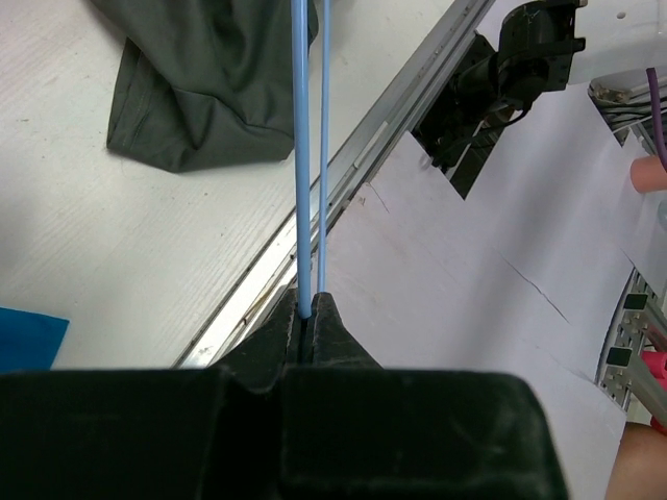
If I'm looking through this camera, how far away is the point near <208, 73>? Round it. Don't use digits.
Thirty-three centimetres.

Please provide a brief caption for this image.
Robot gripper above a pale work surface with dark fabric

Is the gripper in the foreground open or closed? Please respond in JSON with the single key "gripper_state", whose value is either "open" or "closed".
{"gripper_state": "closed"}

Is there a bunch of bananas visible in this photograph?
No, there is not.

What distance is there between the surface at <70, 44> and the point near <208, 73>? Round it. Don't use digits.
Eleven centimetres.

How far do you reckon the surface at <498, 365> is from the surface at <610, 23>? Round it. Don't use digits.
Thirty-nine centimetres.

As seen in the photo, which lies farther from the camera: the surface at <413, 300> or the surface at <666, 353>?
The surface at <666, 353>.

